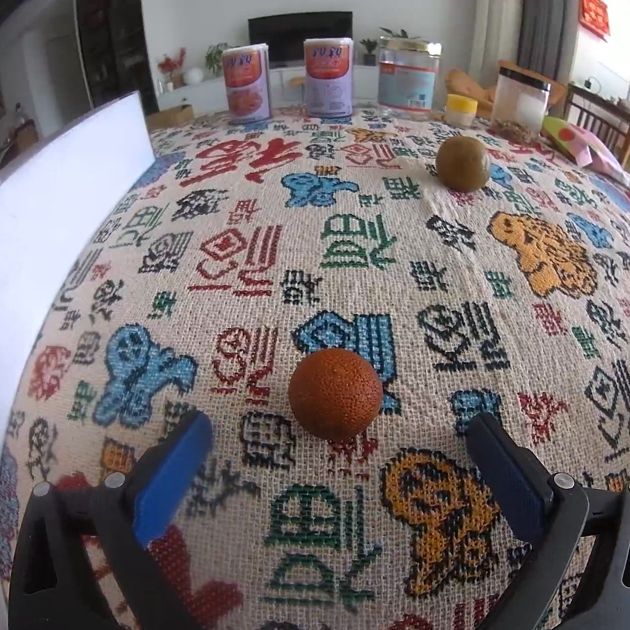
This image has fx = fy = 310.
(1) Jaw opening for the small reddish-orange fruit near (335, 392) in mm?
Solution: 30 millimetres
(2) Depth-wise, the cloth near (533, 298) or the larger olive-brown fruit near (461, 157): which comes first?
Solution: the cloth
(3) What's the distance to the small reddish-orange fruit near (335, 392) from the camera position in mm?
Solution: 92 millimetres
